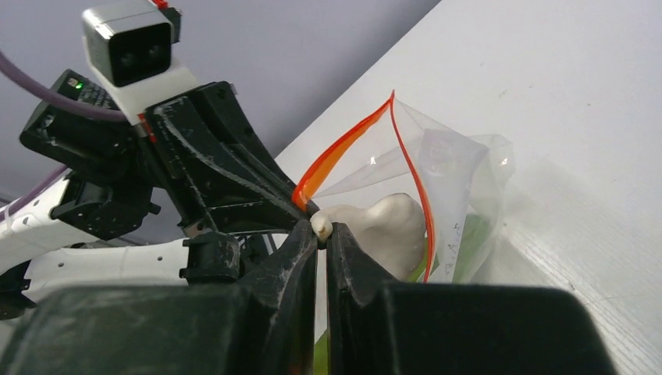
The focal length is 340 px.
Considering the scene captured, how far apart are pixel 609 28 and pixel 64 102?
0.59m

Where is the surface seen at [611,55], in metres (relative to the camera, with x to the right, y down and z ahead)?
(0.347, -0.160, 0.408)

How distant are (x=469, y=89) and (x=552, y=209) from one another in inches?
8.75

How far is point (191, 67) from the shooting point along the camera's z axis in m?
0.58

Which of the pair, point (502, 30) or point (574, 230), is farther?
point (502, 30)

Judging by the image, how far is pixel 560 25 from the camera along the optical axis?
467 mm

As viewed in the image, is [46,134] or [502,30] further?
[502,30]

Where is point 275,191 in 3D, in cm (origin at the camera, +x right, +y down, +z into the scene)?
(-3.4, 0.3, 21.5)

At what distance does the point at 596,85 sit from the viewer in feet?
1.32

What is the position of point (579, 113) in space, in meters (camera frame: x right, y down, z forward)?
(0.301, -0.087, 0.399)

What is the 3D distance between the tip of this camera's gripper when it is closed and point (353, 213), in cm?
2.6

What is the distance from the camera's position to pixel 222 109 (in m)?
0.23

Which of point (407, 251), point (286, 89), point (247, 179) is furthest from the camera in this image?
point (286, 89)

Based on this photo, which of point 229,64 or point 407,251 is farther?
point 229,64

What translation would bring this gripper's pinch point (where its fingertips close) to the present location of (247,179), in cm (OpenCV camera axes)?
(-4.9, -2.3, 6.4)

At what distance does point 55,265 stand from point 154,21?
393mm

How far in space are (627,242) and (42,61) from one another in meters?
0.79

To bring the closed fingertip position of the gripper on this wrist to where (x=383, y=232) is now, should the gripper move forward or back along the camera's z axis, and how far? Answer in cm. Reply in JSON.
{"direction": "forward", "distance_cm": 2.9}

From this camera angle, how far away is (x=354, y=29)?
65.0 centimetres

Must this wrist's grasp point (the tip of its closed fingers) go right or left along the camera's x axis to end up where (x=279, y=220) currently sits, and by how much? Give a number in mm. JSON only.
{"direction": "left", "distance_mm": 29}

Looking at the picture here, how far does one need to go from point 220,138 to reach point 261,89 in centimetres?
45.6

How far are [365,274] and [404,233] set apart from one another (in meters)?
0.10

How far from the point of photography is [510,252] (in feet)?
1.24

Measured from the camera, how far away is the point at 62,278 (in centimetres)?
41.9

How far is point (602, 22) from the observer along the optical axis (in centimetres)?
43.3

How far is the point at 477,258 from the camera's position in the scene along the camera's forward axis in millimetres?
374

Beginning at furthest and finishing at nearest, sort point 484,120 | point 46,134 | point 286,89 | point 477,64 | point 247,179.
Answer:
point 286,89, point 477,64, point 484,120, point 46,134, point 247,179
